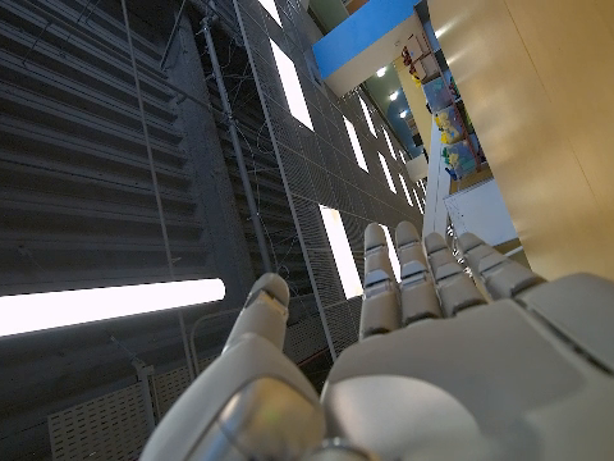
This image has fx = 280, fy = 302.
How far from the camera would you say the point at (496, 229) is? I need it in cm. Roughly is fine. About 391 centimetres.
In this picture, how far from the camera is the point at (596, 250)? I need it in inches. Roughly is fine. About 17 inches.
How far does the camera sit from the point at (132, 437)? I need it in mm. About 1441 millimetres.
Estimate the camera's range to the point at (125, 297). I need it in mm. About 1525 millimetres.
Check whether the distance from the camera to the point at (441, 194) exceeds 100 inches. Yep.
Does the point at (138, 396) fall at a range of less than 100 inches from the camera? Yep.
